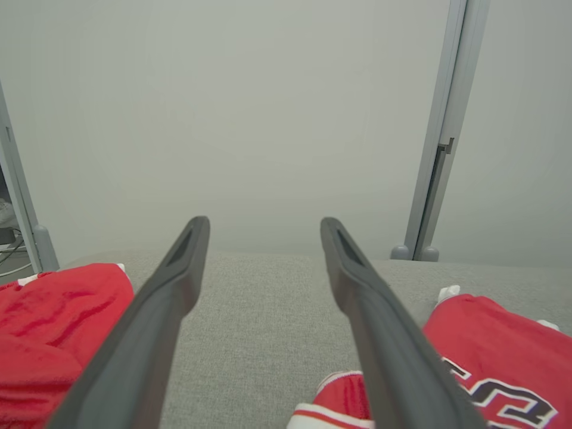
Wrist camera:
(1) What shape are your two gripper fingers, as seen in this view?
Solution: They are long and narrow, tapering to rounded tips.
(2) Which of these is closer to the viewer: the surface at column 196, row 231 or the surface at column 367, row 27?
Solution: surface at column 196, row 231
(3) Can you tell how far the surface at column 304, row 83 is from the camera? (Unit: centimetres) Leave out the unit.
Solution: 58.9
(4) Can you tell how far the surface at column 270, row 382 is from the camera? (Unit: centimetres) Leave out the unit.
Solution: 23.9
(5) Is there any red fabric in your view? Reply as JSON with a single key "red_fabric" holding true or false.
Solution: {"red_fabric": true}
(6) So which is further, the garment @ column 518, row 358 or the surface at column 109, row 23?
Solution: surface at column 109, row 23
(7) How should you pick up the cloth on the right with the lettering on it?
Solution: Pinch a fold gently, then lift slowly.
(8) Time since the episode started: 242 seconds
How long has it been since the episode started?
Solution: It has been 242 seconds since the episode started.
